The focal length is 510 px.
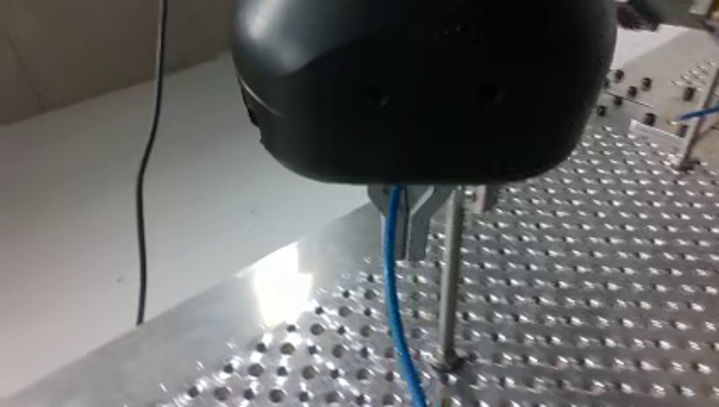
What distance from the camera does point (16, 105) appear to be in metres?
2.051

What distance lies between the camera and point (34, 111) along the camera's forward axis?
2109 millimetres

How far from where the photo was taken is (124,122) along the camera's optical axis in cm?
207.7

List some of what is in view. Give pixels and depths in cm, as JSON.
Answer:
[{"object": "thin upright post", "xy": [450, 280], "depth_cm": 23.5}]

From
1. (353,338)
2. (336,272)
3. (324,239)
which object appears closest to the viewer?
(353,338)

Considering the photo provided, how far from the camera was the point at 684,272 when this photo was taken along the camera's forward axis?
31.7 centimetres

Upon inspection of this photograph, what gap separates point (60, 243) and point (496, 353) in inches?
60.68

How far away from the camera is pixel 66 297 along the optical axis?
132.5 centimetres

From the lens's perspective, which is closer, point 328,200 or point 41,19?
point 328,200

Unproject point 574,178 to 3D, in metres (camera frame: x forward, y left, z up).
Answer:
(0.401, -0.163, 0.028)

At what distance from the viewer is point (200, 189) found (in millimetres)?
1692

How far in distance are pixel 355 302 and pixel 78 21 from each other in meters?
2.289

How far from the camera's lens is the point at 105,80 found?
227.2 centimetres

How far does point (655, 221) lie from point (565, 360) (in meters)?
0.149

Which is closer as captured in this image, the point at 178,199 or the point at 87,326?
the point at 87,326

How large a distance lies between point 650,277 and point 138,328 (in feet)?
1.000

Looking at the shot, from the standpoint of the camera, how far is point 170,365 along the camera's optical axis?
275 millimetres

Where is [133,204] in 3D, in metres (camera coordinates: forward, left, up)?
(1.634, 0.728, 0.034)
